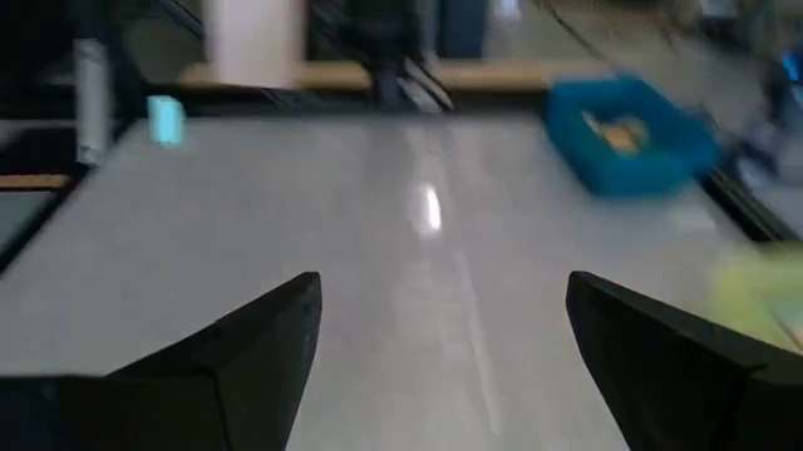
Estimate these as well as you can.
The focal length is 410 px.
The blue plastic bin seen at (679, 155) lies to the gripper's right.
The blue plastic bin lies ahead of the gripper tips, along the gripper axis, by 31.6 centimeters.
